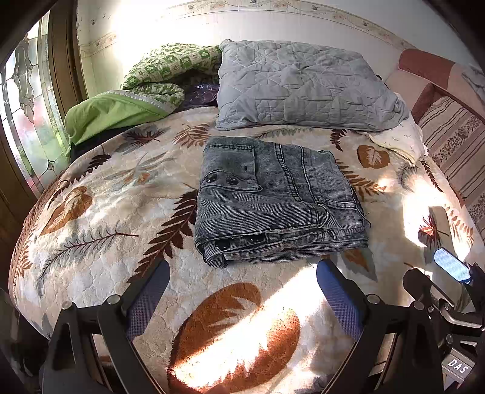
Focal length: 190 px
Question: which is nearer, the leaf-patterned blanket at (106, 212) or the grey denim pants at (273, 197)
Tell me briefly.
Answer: Closer: the grey denim pants

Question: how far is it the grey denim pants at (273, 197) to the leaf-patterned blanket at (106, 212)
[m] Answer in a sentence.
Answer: It's about 0.270 m.

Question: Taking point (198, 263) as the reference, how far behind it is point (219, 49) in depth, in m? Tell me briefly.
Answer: Looks like 0.289 m.

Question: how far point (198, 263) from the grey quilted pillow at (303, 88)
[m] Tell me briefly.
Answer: Just about 0.496 m.

